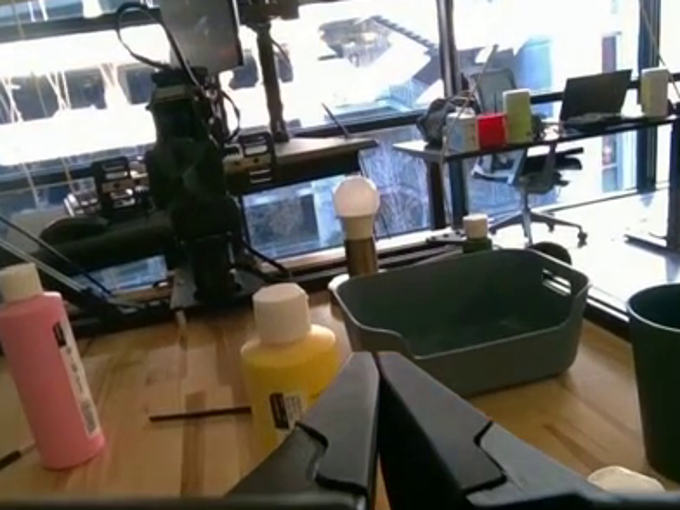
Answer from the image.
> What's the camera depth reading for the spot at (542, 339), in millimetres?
452
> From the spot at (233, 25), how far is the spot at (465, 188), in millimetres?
2631
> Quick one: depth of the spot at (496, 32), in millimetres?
3627
